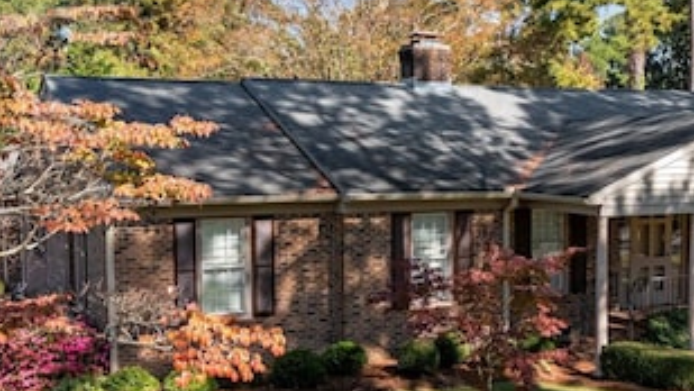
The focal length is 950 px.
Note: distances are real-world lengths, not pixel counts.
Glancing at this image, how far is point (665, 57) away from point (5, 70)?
165 ft

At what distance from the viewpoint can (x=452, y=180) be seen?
58.7ft

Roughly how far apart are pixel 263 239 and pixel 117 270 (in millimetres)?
2455

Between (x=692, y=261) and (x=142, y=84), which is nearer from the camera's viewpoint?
(x=692, y=261)

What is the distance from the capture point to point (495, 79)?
41669 mm

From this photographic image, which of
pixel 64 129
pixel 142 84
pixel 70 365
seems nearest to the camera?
pixel 64 129

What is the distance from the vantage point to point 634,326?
1835 centimetres

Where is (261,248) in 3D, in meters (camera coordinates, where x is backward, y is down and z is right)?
(-16.81, 0.92, -1.45)

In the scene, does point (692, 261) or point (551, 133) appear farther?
point (551, 133)

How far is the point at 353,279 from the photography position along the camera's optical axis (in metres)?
17.2

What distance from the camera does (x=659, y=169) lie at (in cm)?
1634

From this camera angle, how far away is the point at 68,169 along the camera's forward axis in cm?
1060

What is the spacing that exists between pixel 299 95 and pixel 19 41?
11.0 m

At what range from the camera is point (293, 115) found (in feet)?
64.7

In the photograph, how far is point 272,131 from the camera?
1895 cm

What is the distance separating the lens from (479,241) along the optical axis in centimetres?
1821

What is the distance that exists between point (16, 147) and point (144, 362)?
839 cm

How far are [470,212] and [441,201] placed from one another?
28.0 inches

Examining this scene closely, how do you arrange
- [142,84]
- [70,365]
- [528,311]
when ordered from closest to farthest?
[528,311]
[70,365]
[142,84]

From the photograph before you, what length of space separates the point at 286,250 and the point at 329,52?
65.0 feet

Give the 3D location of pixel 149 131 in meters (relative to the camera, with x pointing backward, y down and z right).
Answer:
(-8.84, -0.57, -1.74)

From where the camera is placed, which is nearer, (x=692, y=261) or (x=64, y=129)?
(x=64, y=129)

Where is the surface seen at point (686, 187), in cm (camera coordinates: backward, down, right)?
(-1652, -16, 611)
